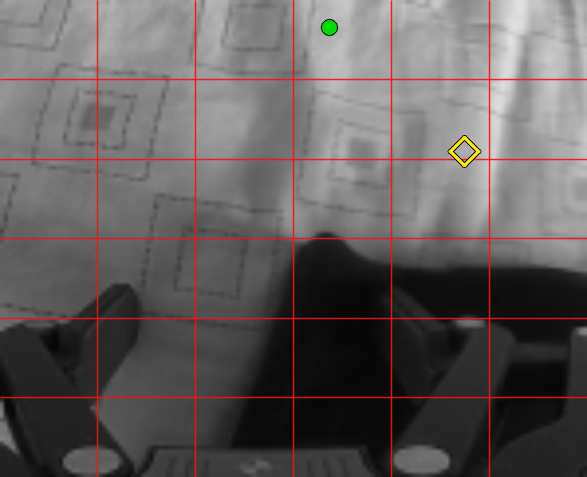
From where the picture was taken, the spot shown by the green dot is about 18.4 centimeters away.
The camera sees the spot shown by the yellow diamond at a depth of 18.2 centimeters.
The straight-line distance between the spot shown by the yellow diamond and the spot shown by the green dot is 6.3 centimeters.
